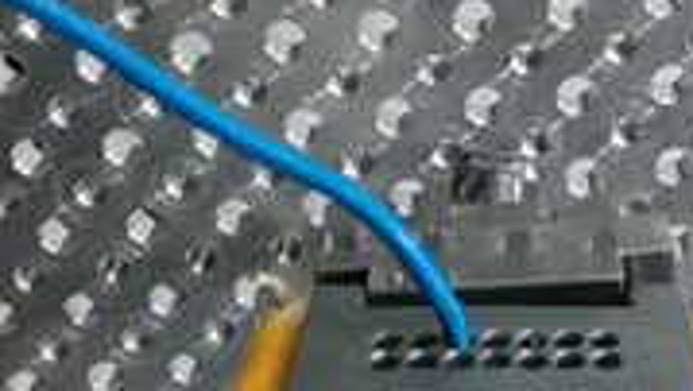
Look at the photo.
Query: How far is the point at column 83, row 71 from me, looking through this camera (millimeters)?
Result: 254 mm
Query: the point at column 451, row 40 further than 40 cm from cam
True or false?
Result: false
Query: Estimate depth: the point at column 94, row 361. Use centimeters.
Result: 28.5 cm
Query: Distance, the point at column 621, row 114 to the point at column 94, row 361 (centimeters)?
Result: 13.6 cm
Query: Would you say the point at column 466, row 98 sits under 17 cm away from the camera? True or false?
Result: false
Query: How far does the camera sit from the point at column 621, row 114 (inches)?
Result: 9.9 in
